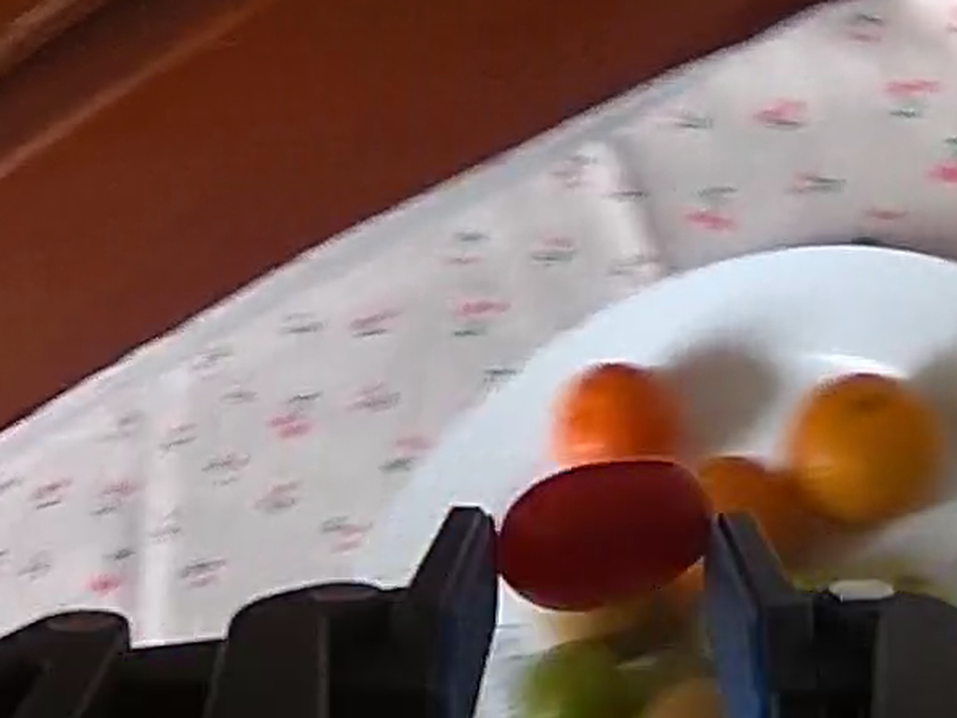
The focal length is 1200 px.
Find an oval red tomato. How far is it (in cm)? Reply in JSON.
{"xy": [604, 536], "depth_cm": 14.0}
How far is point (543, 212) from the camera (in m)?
0.40
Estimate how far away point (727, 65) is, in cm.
40.2
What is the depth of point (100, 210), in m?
0.40
